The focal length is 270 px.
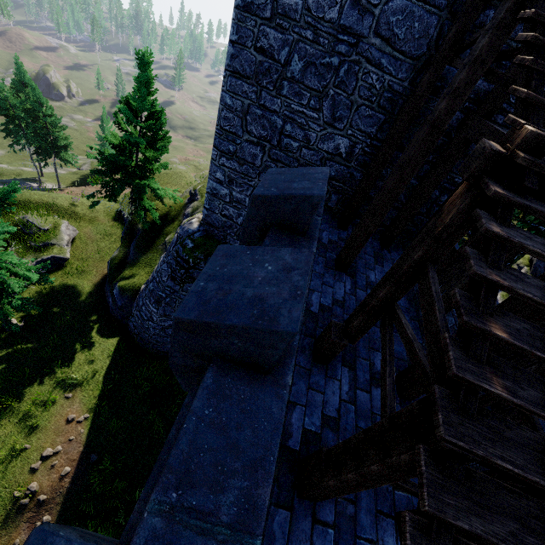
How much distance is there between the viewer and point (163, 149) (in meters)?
15.9

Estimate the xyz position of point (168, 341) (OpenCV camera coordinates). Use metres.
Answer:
(-5.31, 3.54, 13.88)

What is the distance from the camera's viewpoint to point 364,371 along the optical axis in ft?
16.2

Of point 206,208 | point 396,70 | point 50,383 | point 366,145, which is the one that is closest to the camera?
point 396,70

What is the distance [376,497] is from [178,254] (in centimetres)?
964

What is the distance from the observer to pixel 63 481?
32.7 ft

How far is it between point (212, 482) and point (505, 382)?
7.97 ft

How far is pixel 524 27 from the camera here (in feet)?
10.0

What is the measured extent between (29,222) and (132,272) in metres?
7.71

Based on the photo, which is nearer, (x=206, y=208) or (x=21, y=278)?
(x=206, y=208)

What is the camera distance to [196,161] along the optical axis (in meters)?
64.6

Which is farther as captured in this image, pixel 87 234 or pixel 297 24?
pixel 87 234

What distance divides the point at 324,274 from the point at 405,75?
484 centimetres

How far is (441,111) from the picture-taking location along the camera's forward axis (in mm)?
4219

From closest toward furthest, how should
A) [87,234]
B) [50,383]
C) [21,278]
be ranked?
[21,278], [50,383], [87,234]

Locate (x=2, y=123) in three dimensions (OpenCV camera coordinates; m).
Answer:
(-30.76, -16.90, 31.00)

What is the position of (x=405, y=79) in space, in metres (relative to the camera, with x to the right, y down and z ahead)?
(3.02, -4.37, 6.18)

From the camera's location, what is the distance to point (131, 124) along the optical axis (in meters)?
13.6

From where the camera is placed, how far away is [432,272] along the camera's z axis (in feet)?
9.79

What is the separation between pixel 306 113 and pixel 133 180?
38.9ft

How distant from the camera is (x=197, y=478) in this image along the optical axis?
2.39 m

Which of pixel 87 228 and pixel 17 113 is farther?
pixel 17 113

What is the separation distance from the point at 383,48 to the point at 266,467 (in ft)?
26.2
